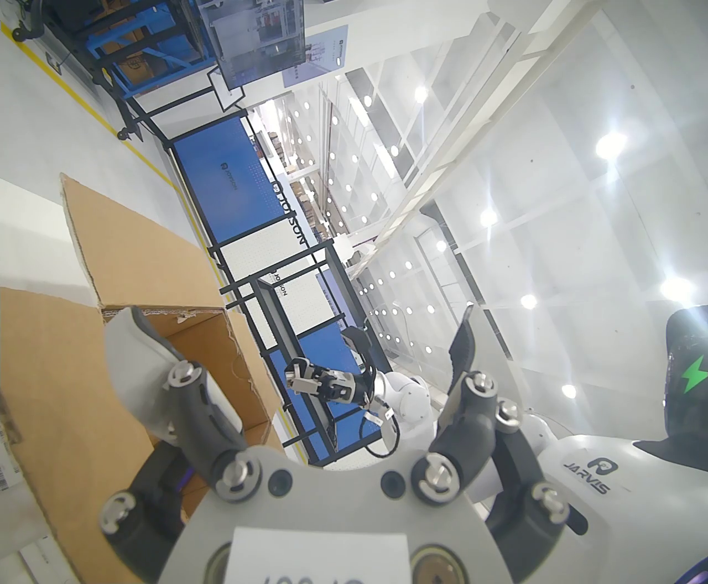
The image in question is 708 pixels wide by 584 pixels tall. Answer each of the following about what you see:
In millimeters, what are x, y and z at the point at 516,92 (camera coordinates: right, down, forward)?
(2594, -2970, 3612)

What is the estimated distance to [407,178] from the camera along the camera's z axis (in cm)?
538.2

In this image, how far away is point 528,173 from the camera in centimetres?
395.5

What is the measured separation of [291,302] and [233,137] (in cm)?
224.1

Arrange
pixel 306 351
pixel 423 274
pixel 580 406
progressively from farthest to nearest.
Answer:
pixel 423 274 > pixel 580 406 > pixel 306 351

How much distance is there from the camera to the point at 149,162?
2.536 meters

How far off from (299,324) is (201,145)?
102.87 inches

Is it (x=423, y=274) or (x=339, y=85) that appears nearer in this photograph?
(x=339, y=85)

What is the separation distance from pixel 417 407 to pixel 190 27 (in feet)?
8.892

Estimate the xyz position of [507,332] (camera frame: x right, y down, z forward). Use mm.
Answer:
(3484, 722, 5359)

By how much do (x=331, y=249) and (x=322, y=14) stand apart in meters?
2.989

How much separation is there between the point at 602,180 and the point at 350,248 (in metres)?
4.442

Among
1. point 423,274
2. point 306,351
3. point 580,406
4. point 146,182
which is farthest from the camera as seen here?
point 423,274

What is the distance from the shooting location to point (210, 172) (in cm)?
327.9

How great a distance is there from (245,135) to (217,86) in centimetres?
86.6

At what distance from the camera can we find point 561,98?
3220 mm

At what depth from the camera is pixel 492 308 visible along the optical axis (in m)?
5.450

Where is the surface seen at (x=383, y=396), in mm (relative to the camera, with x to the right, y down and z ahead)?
(85, 191, 505)

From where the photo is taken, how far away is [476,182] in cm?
470.0

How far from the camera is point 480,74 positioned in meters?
3.673

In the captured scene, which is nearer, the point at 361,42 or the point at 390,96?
the point at 361,42

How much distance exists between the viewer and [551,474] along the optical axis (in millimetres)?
358

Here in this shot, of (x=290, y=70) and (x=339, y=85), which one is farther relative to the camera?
(x=339, y=85)
